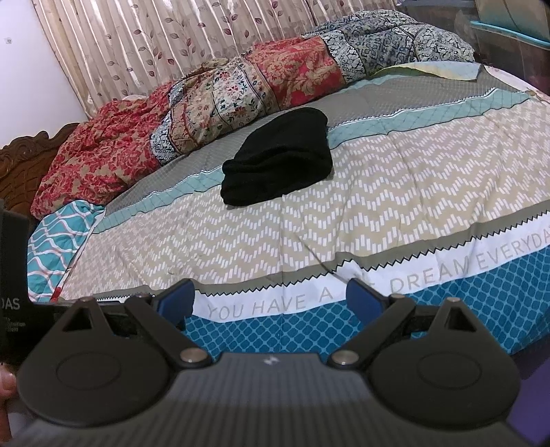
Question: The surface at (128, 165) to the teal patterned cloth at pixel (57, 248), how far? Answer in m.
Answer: 0.391 m

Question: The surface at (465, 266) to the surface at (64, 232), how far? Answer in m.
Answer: 1.040 m

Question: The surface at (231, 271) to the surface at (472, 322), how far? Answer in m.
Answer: 0.327 m

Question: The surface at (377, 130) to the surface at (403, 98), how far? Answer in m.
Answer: 0.179 m

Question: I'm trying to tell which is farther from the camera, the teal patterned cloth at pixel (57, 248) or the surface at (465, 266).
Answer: the teal patterned cloth at pixel (57, 248)

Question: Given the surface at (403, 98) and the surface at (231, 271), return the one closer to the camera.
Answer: the surface at (231, 271)

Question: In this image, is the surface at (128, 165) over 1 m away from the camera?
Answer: nope

